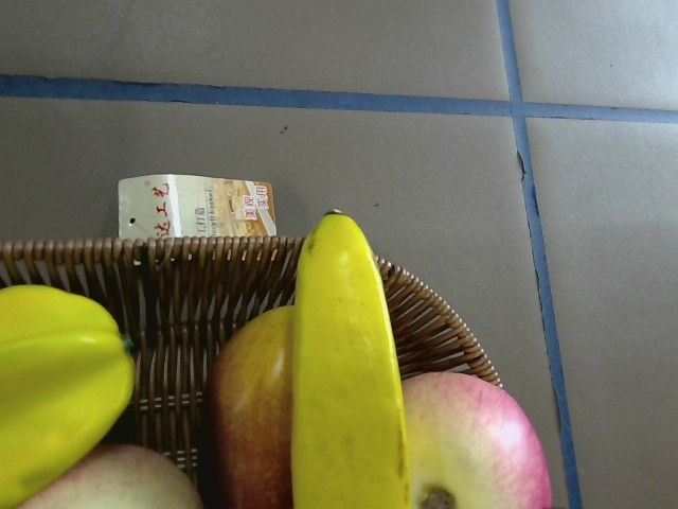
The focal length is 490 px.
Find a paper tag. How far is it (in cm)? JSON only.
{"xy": [159, 206], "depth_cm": 22.7}
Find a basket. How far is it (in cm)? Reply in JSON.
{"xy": [180, 294], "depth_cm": 20.8}
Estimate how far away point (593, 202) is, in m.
0.337
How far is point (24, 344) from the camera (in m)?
0.146
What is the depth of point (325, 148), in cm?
27.0
